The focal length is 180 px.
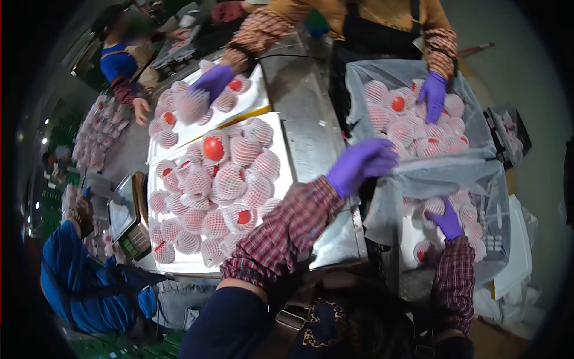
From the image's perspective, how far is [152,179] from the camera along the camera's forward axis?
592mm

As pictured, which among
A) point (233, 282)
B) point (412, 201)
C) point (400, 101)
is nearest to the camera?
point (233, 282)

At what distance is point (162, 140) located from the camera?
609 millimetres

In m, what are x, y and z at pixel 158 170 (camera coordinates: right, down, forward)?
(-0.520, -0.046, 0.534)

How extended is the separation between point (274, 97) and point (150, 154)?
24.42 inches

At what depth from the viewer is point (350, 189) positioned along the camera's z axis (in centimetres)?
28.7

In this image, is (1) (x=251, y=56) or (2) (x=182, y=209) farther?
(2) (x=182, y=209)

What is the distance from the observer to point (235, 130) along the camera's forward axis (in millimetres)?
523

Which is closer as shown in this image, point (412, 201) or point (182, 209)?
point (182, 209)

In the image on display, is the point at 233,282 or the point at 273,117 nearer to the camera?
the point at 233,282

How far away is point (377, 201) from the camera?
0.40 m

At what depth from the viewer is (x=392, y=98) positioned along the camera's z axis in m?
0.48

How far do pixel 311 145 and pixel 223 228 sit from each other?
1.204ft

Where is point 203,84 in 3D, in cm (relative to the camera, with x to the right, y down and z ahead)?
(-23.1, -23.9, 35.5)

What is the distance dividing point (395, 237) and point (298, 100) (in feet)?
1.82

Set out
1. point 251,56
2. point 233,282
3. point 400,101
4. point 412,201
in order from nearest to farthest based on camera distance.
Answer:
point 233,282
point 251,56
point 400,101
point 412,201

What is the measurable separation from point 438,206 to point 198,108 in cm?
65.6

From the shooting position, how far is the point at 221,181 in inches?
16.83

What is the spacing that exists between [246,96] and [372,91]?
45.1cm

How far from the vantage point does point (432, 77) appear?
379mm

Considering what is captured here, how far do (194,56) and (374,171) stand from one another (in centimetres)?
126.4

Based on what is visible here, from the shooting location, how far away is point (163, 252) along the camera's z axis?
482mm

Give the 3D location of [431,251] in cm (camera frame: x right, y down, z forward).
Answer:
(45.9, 23.7, 48.1)
